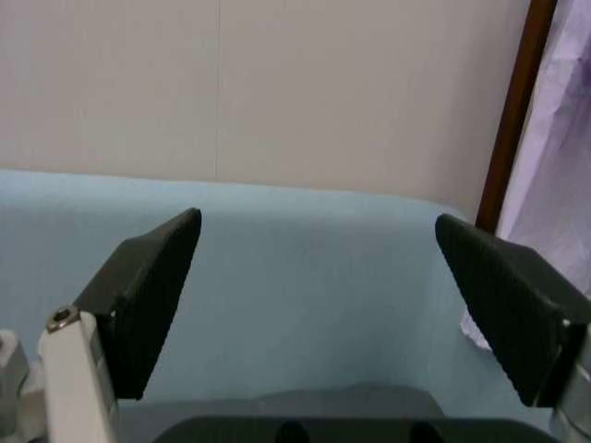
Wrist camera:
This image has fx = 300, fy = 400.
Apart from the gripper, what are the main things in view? Pale wall, light blue surface, brown strip, purple cloth, grey shape
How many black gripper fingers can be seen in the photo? Two black gripper fingers can be seen.
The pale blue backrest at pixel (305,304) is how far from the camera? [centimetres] about 72 cm
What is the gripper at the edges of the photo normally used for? It is used for grasping and holding objects.
